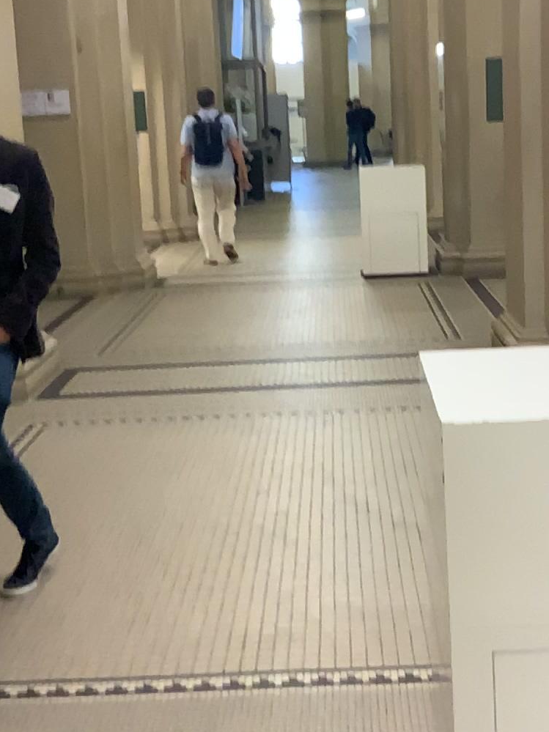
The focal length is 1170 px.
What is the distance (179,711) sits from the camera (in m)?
3.13

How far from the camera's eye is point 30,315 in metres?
3.56

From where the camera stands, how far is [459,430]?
2.07 meters

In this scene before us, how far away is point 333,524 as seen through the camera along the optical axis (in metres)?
4.34

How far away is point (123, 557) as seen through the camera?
415 centimetres

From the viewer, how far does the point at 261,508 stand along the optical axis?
4.55 meters

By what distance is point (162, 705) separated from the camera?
3162mm
